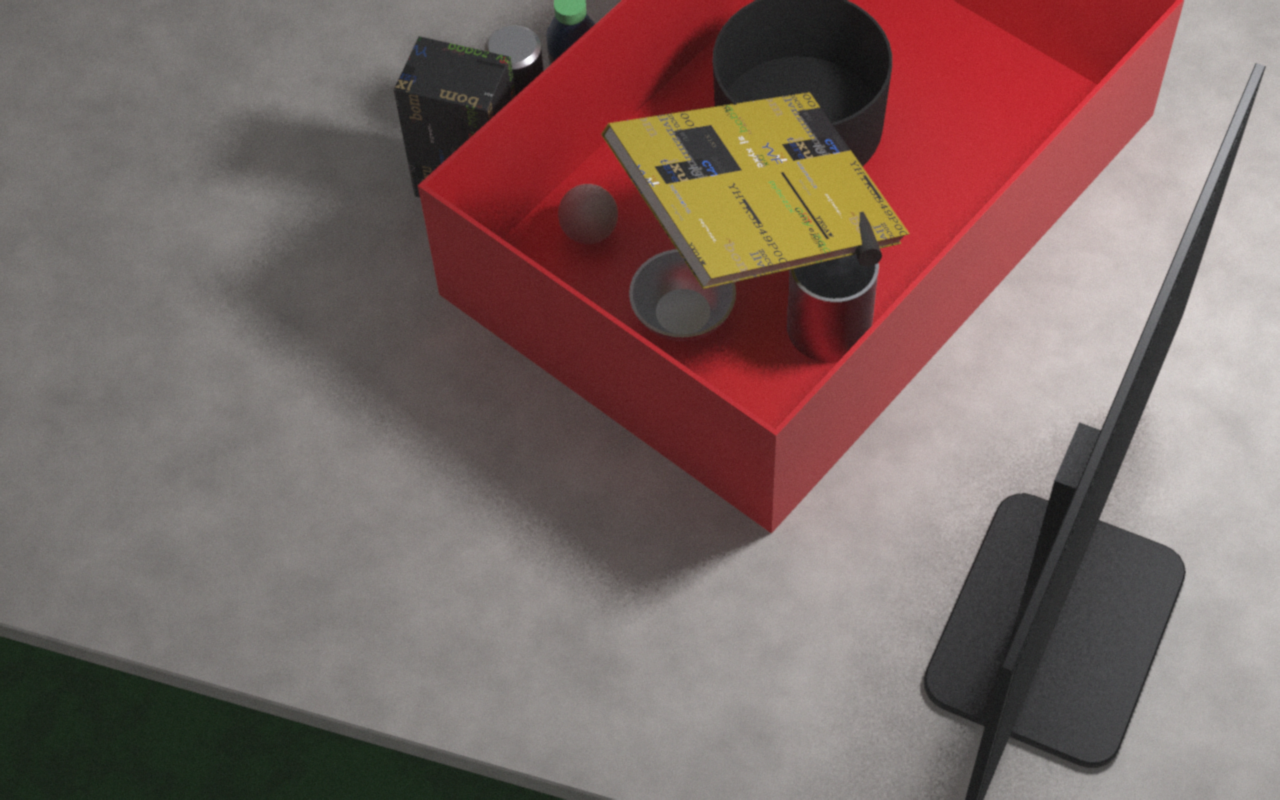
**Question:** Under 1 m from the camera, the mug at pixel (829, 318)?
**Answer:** No

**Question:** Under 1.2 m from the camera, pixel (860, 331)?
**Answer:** No

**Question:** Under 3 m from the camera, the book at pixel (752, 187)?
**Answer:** Yes

